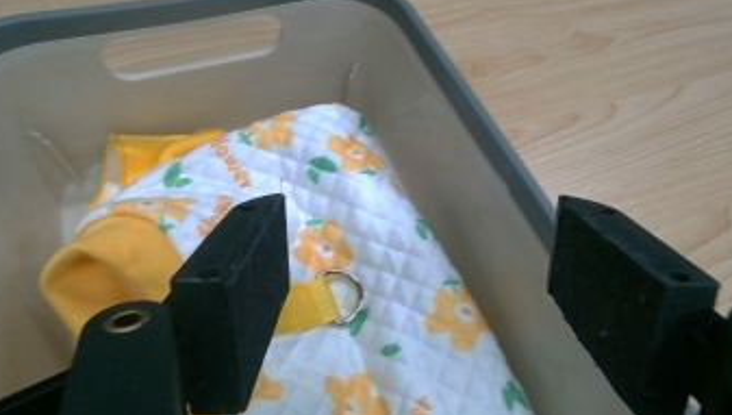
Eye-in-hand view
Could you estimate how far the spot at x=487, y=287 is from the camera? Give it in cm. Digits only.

21.0

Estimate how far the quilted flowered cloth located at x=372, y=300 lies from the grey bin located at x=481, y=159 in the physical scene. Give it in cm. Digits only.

7.5

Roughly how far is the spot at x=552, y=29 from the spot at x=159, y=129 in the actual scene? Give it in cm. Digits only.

29.8

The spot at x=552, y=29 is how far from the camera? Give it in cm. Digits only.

36.6

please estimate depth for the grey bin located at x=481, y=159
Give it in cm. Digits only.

19.0

